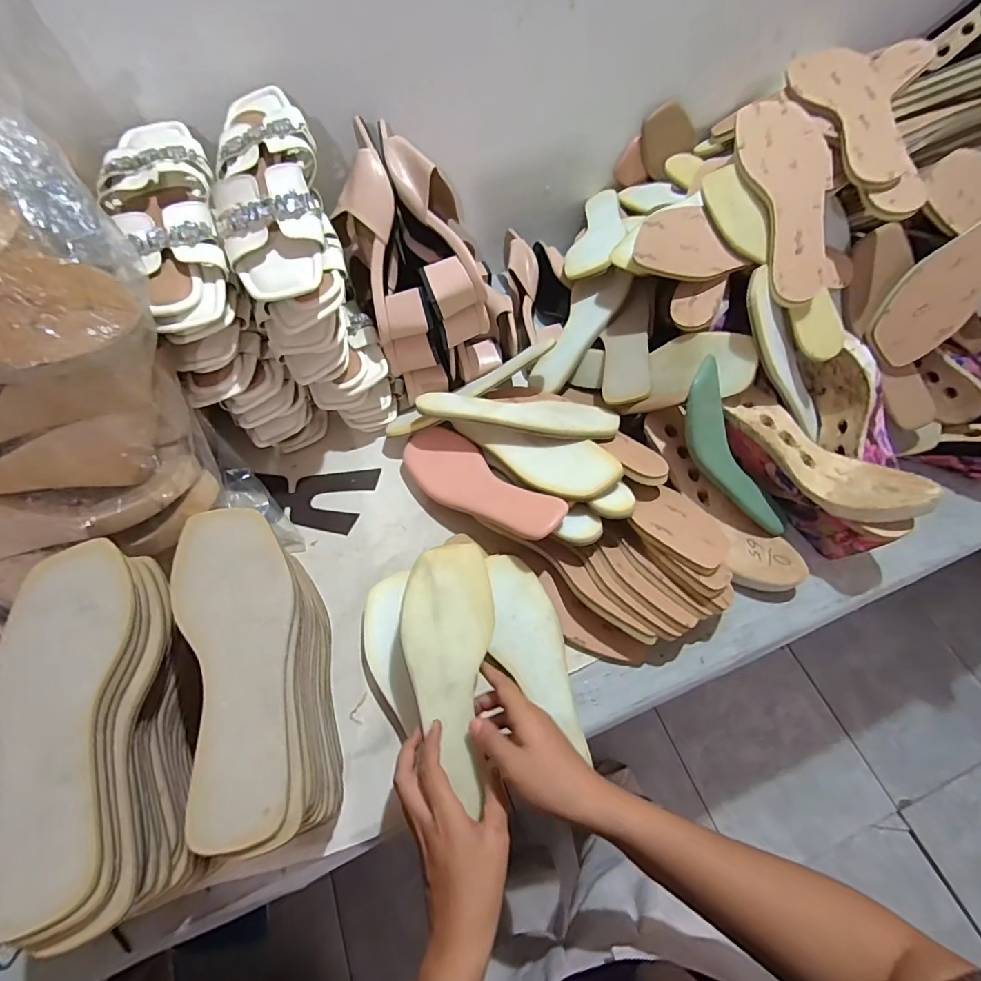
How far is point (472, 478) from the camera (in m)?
0.555
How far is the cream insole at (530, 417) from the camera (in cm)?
57.6
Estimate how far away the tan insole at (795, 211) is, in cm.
54.0
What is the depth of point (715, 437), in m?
0.534
